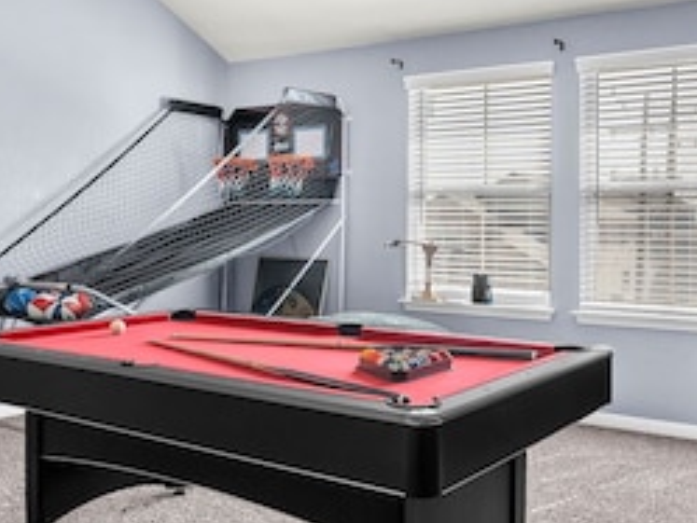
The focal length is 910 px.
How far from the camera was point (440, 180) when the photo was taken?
19.2 feet

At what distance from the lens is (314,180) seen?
620 centimetres

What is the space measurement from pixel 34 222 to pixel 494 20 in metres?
3.04

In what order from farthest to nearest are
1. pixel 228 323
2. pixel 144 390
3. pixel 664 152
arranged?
pixel 664 152
pixel 228 323
pixel 144 390

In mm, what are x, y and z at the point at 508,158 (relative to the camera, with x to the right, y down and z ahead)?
(993, -643, 5536)

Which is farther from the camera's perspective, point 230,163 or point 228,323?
point 230,163

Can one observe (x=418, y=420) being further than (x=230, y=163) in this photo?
No

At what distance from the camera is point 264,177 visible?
642 cm

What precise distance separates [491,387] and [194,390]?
29.2 inches

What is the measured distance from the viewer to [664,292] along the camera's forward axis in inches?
195

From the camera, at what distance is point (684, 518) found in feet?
11.6

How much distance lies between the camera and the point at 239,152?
6.53 metres

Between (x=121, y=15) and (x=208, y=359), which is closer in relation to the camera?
(x=208, y=359)

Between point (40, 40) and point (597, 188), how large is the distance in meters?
3.43

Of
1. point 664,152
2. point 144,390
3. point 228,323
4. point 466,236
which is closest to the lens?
point 144,390

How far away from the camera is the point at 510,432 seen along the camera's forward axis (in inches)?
86.5

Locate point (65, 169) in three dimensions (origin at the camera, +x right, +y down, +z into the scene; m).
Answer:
(-1.74, -0.58, 5.80)

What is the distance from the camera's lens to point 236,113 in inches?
261

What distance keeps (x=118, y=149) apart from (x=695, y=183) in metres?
3.63

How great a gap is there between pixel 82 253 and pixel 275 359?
3501 mm

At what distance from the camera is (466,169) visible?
18.8 ft

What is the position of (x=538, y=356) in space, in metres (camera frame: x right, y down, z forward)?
(0.58, 0.28, 2.71)

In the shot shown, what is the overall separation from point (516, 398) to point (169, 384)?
89 cm
